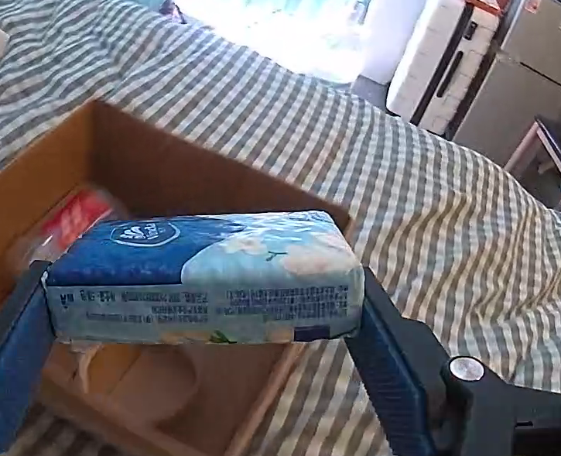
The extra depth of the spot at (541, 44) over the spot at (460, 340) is 119 cm.
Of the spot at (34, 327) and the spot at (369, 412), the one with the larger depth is the spot at (369, 412).
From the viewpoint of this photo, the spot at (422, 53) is 176 cm away.
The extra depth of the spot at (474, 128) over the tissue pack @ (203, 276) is 178 cm.
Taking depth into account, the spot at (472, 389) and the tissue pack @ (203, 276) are 6 cm apart.
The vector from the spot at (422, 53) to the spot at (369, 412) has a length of 173 cm.
